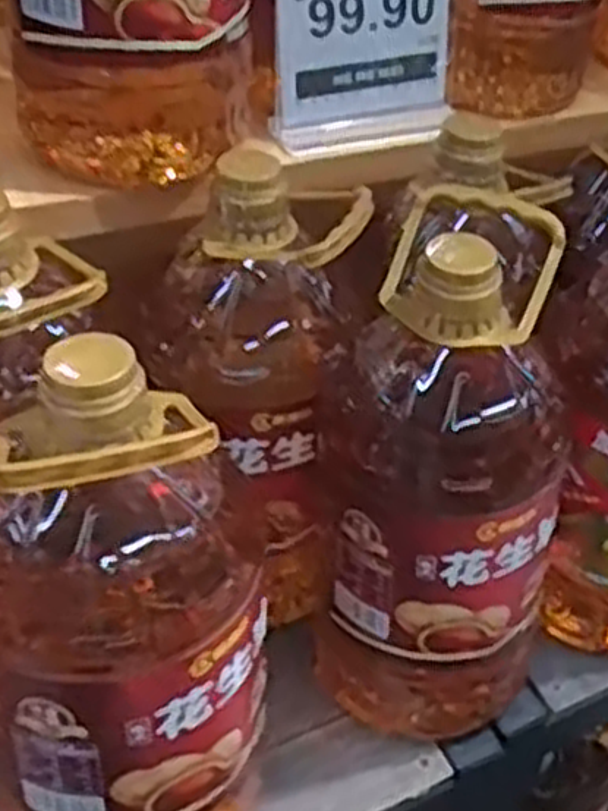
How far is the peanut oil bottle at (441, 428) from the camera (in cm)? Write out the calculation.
Edge pixels: (451, 184), (434, 741)
Real size ≈ 35.5 cm
Size in the image = √((451 − 434)² + (741 − 184)²) = 557 px
Focal length ≈ 1070 px
Distance from the camera = focal length × real size ÷ size in the image = 1070 × 35.5 ÷ 557 = 68.2 cm
